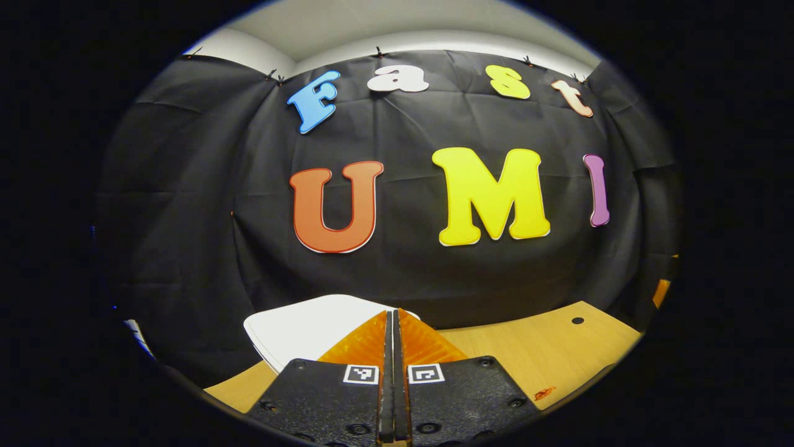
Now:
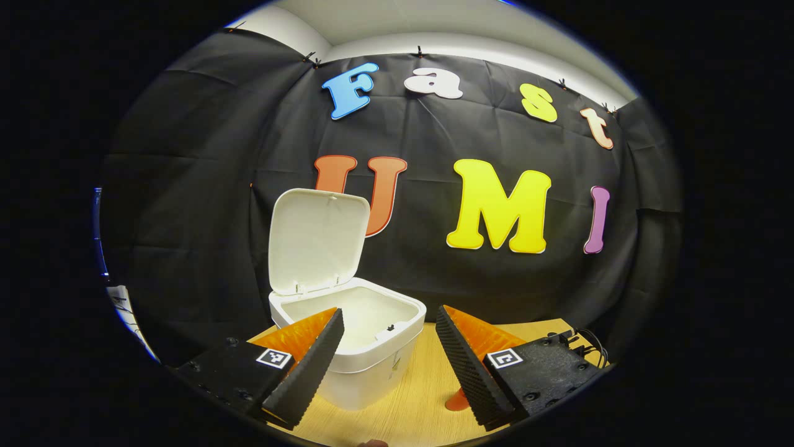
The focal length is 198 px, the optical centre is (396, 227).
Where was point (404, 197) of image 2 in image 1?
[386, 200]
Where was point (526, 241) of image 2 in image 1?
[527, 225]
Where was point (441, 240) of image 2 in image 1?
[434, 240]
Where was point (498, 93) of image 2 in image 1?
[465, 78]
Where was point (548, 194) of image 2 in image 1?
[540, 170]
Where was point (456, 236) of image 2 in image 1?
[449, 233]
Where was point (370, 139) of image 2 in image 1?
[341, 147]
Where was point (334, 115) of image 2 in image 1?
[302, 129]
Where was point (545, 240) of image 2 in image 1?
[548, 220]
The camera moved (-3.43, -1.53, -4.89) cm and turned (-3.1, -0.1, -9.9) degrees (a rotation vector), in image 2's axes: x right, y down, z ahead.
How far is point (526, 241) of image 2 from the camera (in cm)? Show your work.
Match in image 1: (527, 225)
Lens distortion: too large to triangulate
Depth ≈ 54.0 cm
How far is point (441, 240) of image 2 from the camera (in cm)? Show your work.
Match in image 1: (434, 240)
Lens distortion: small
Without the rotation = (434, 240) rotated by (3.1, 0.1, 9.9) degrees = (432, 236)
Parallax in x = 432 − 441 = -9 px, too small to triangulate
Depth ≈ 58.3 cm
